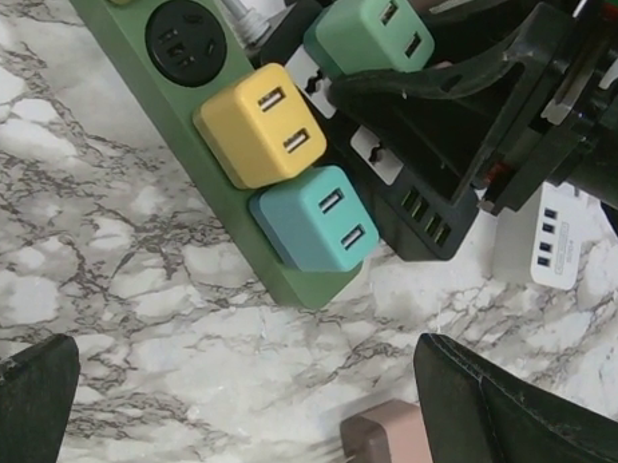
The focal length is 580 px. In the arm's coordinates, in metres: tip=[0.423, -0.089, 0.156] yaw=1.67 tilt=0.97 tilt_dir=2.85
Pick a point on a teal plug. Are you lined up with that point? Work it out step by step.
Teal plug: pixel (308, 213)
Spot straight below the gripper: (113, 314)
Error right in the picture ≈ 0.056 m
Error up in the picture ≈ 0.043 m
Picture right, in the arm's axes = (cos(yaw), sin(yaw)) = (cos(1.67), sin(1.67)) = (-0.099, 0.995)
Picture up, in the arm's axes = (-sin(yaw), cos(yaw)) = (-0.995, -0.099)
Move = error right · picture right + error up · picture up = 0.056 · (-0.099, 0.995) + 0.043 · (-0.995, -0.099) = (-0.048, 0.051) m
Target = tip + move = (0.423, -0.089) + (-0.048, 0.051) = (0.375, -0.038) m
Length of the move = √((-0.048)² + 0.051²) = 0.070 m
Lined up (within 0.02 m)? 0.070 ≥ 0.02, so no
